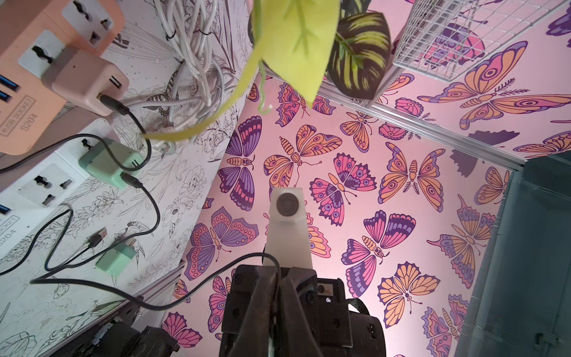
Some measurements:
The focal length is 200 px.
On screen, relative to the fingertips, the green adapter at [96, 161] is higher.
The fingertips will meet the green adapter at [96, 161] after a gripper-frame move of 0.195 m left, 0.002 m up and 0.138 m forward.
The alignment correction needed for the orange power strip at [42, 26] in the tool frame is 0.183 m left and 0.115 m up.
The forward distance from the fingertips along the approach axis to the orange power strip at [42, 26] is 0.126 m.
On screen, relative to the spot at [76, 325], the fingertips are higher.
